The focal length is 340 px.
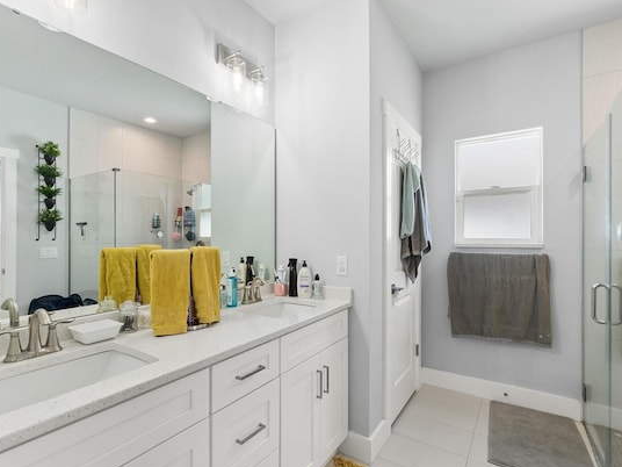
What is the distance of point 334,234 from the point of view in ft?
7.13

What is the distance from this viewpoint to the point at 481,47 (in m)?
2.82

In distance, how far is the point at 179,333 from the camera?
140 cm

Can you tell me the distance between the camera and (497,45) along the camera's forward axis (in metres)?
2.82

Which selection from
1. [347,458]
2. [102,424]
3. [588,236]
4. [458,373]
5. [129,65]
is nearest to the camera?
[102,424]

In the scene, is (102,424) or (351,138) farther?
(351,138)

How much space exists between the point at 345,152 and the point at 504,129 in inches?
62.2

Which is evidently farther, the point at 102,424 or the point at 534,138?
the point at 534,138

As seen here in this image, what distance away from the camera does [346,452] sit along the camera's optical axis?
2.07m

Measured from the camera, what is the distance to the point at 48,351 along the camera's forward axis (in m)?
1.11

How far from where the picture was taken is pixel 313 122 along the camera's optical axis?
7.45 feet

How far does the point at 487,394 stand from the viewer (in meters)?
2.87

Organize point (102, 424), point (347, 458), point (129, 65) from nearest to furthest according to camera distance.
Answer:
point (102, 424), point (129, 65), point (347, 458)

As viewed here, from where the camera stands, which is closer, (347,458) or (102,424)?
(102,424)

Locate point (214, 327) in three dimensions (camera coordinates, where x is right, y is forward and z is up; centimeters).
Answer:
(-46, 155, -44)

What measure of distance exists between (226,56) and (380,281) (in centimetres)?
168

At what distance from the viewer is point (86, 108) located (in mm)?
1394

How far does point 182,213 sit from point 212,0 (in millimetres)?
1256

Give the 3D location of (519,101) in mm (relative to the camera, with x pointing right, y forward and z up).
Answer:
(1645, 2833, 1047)

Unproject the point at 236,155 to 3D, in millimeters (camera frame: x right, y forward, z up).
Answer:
(-486, 2155, 502)

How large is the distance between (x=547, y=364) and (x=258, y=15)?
130 inches

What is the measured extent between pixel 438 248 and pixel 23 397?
2.95 meters

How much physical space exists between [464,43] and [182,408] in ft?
10.2
